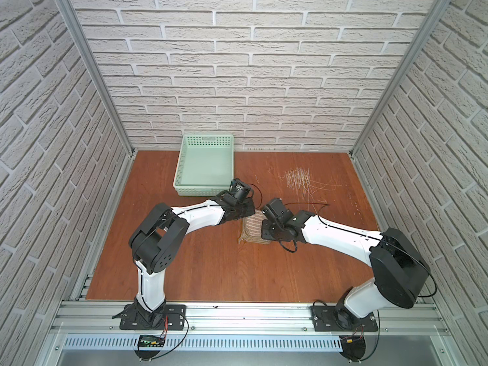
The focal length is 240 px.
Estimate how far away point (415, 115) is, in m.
0.87
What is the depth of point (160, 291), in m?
0.63
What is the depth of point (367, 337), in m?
0.73
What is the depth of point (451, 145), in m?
0.72
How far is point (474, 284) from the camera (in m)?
0.65
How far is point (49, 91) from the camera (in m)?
0.70
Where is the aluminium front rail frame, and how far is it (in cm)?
(231, 326), 76.1 cm
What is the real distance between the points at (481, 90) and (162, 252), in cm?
91.1
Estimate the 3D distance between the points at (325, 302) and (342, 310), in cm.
11.1
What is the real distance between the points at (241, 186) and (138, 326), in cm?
54.2
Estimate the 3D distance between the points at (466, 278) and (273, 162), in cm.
77.3
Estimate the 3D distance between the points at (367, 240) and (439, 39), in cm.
75.8
